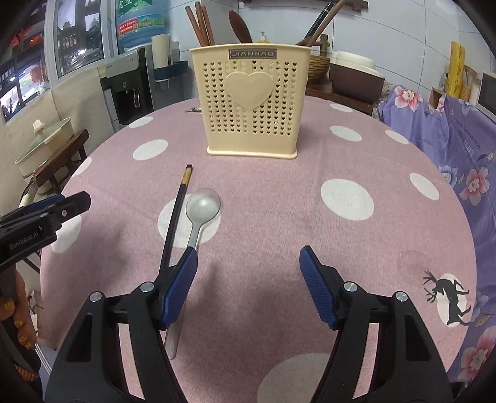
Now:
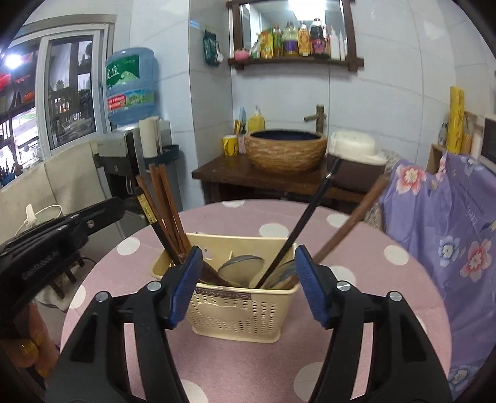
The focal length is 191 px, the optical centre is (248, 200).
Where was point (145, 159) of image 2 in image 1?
[155, 70]
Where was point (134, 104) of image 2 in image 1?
[146, 26]
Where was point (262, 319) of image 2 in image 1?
[284, 98]
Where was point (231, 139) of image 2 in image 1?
hidden
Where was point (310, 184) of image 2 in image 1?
[314, 89]
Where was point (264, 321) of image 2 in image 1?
[285, 105]
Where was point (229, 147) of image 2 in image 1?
hidden
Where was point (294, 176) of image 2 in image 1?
hidden
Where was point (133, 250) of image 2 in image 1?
[145, 122]
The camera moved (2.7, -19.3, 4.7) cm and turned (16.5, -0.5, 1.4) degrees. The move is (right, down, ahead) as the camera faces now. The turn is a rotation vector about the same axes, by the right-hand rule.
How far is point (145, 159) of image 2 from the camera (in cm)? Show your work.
In image 1: (155, 70)
Lens distortion: too large to triangulate
Estimated depth: about 74.3 cm
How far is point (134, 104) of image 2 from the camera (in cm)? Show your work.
In image 1: (146, 26)
Lens distortion: too large to triangulate
Estimated depth: about 67.8 cm
